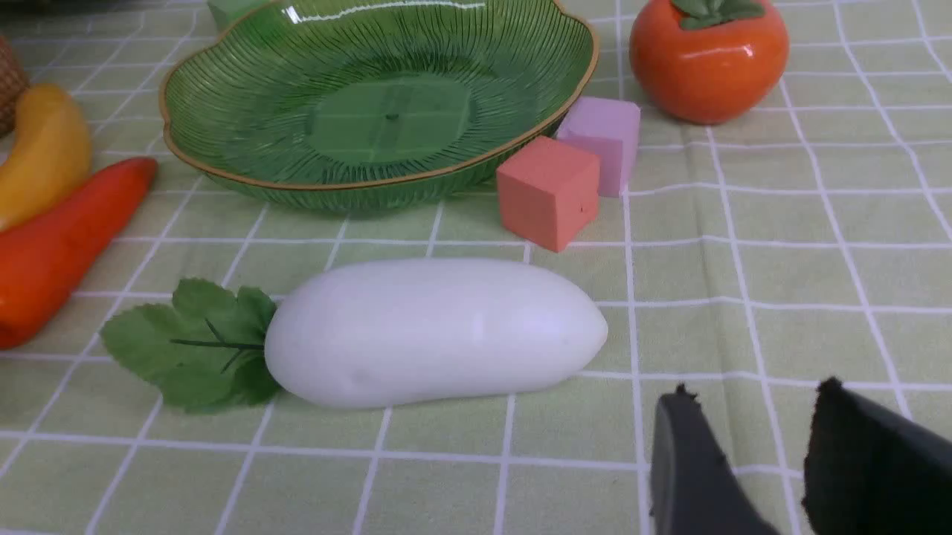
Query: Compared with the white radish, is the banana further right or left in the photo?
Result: left
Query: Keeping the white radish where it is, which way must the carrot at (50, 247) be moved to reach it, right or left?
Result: right
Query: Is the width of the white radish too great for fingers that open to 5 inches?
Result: nope
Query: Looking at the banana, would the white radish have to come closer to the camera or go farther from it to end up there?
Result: farther
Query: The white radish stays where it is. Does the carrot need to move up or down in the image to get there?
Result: down
